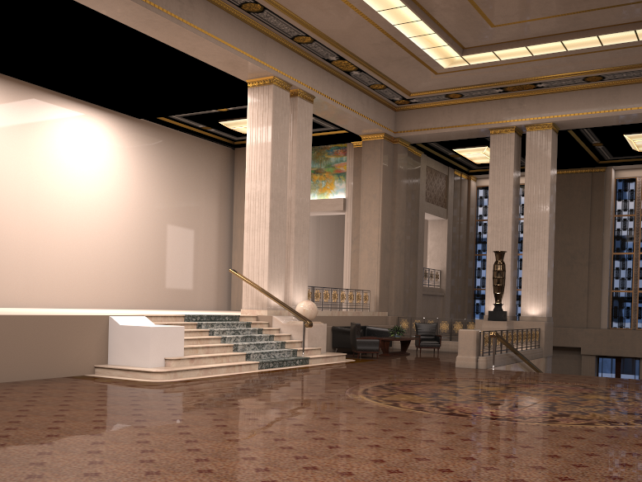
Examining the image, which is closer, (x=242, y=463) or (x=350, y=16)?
(x=242, y=463)

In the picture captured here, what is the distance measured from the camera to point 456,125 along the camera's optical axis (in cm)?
2121

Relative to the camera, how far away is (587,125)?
20.1 meters

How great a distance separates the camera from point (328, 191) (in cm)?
2345

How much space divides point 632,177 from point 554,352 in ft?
22.1

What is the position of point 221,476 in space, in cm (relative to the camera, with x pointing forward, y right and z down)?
(501, -70, 166)

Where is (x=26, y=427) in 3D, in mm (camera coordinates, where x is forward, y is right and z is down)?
(6804, -2783, 1759)

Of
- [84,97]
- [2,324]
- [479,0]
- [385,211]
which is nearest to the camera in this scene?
[2,324]

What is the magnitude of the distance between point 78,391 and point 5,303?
28.4 feet

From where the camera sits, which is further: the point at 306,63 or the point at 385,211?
the point at 385,211

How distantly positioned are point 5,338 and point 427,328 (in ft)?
40.4

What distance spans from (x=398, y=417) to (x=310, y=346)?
7963mm

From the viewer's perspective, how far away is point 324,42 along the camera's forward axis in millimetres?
17123

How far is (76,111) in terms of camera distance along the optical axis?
19183 mm

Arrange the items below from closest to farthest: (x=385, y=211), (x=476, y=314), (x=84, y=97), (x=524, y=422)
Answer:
(x=524, y=422)
(x=84, y=97)
(x=385, y=211)
(x=476, y=314)

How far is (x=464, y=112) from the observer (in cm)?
2115

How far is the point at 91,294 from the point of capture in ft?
63.4

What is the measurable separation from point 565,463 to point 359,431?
6.78ft

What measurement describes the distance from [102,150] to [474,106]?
10321 mm

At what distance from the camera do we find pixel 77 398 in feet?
29.2

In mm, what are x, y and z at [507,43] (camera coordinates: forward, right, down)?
(17303, 4321, -4552)

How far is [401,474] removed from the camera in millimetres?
5181

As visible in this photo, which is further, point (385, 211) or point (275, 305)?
point (385, 211)
